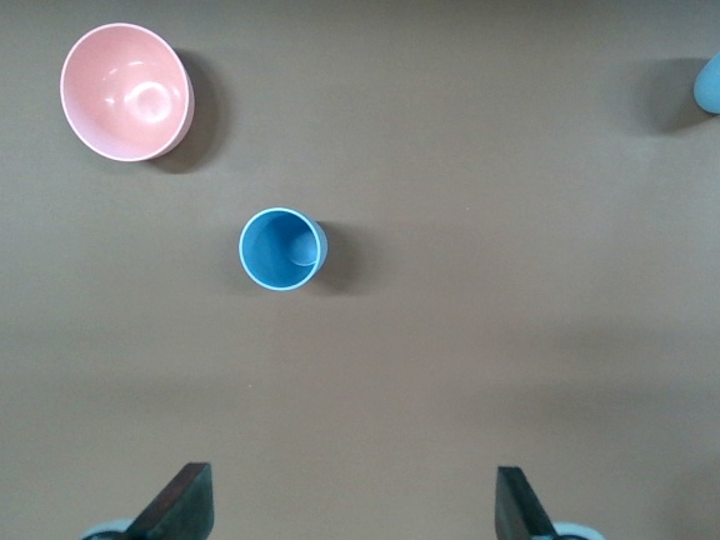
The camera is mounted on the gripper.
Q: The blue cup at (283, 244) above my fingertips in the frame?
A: Yes.
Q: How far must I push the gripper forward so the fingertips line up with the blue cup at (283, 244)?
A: Along where the gripper points, the separation between its tips and the blue cup at (283, 244) is 40.5 centimeters.
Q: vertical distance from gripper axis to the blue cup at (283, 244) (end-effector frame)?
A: To bring the jaws onto the blue cup at (283, 244) vertically in the wrist view, the gripper should travel 8.0 centimeters up.
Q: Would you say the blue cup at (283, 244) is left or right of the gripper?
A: Relative to the gripper, the blue cup at (283, 244) is on the left.
